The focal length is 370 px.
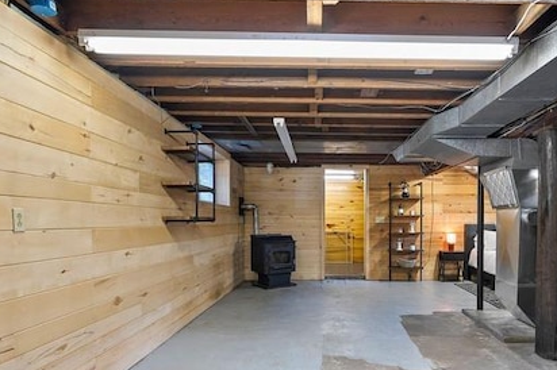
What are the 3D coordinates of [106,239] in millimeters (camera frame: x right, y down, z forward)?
(-1112, 371, 2591)

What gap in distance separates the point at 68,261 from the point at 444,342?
3.02 m

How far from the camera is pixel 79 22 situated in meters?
2.27

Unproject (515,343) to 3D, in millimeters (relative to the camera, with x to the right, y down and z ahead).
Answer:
(2166, 1447, 3068)

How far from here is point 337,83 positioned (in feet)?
9.22

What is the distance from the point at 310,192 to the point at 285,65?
15.1ft

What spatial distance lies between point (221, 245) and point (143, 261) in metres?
2.30

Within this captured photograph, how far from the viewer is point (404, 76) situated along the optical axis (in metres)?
2.79

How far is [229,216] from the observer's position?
5907 millimetres

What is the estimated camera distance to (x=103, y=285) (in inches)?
99.9

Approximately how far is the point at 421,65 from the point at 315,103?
1191 millimetres

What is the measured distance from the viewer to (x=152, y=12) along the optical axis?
2.25 m

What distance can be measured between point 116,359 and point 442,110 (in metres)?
3.42

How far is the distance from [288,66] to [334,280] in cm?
505

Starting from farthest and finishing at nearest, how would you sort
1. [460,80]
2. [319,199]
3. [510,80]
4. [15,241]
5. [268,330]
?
[319,199], [268,330], [460,80], [510,80], [15,241]

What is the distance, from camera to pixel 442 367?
2596 mm

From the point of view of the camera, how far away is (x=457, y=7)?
2.05m

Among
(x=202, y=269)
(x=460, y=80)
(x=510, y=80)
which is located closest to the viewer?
(x=510, y=80)

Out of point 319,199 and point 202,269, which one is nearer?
point 202,269

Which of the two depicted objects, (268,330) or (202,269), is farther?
(202,269)

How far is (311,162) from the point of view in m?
6.82

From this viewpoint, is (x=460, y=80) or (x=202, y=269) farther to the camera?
(x=202, y=269)

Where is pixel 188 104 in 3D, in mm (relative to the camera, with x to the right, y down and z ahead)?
(-809, -734, 3689)
